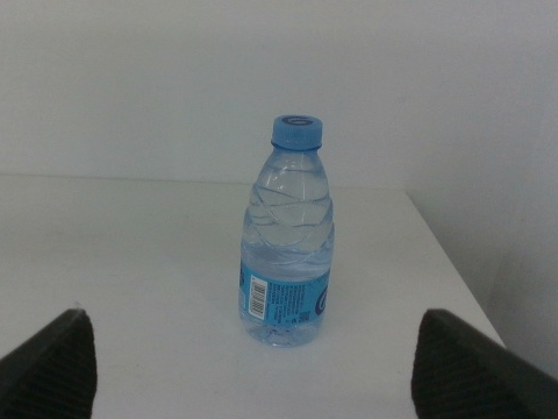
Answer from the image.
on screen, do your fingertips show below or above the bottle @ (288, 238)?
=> The fingertips appear below the bottle @ (288, 238) in the image.
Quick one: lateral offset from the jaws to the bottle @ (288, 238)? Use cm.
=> 3.4 centimetres right to line up with the bottle @ (288, 238).
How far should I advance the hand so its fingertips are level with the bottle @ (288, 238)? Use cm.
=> I'd say 22.2 centimetres.
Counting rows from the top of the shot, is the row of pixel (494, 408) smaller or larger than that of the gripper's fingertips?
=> The row number is larger for pixel (494, 408).
